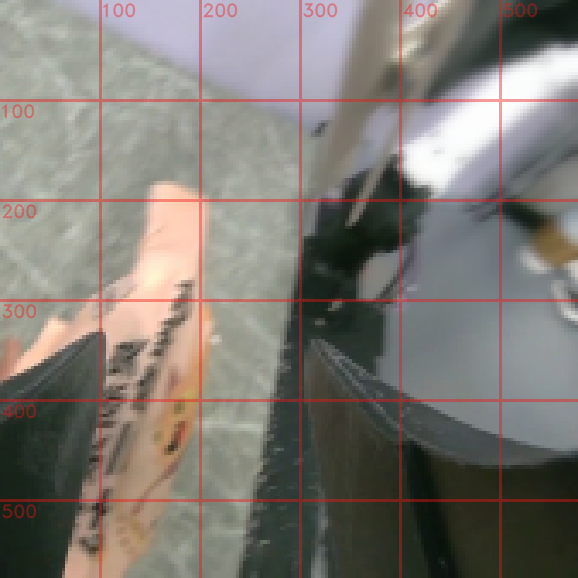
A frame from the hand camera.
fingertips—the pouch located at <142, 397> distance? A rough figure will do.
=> around 97 millimetres
